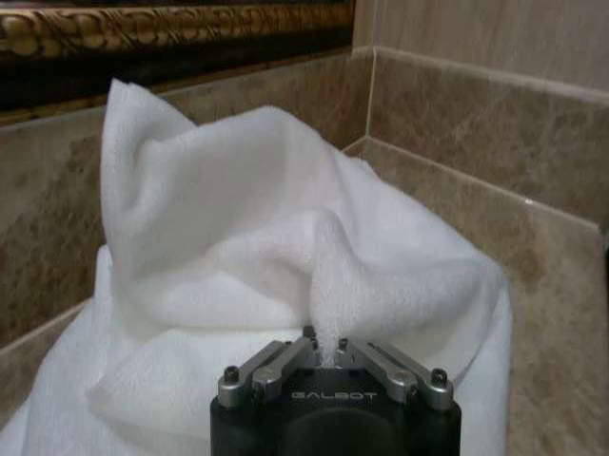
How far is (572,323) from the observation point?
10.79 inches

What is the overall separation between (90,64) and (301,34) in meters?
0.220

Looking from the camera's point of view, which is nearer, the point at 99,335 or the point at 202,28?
the point at 99,335

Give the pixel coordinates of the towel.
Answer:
(267,218)

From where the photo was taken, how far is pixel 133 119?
18.1 centimetres

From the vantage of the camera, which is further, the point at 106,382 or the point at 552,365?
the point at 552,365

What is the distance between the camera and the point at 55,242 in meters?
0.221

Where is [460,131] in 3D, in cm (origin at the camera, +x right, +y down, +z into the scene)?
(22.2, -11.2, 45.7)

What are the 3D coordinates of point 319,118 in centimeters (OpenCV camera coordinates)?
(1.3, -11.8, 42.8)

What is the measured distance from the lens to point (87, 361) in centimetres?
17.8

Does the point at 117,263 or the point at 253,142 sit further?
the point at 253,142

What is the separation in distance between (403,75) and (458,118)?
97 mm

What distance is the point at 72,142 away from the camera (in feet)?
0.705

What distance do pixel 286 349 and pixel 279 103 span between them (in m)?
0.261

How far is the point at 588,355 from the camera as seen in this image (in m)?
0.250

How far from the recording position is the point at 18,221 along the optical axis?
0.661 feet

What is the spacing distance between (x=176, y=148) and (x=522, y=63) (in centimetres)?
43.8

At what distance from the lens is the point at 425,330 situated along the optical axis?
185 mm
